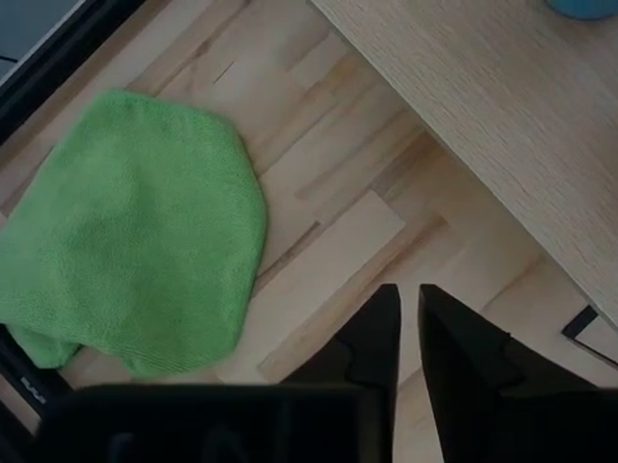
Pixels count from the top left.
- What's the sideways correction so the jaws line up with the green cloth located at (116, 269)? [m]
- left 0.205 m
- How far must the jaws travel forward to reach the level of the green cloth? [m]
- ~0.188 m
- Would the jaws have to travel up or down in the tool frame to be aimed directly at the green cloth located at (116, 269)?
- down
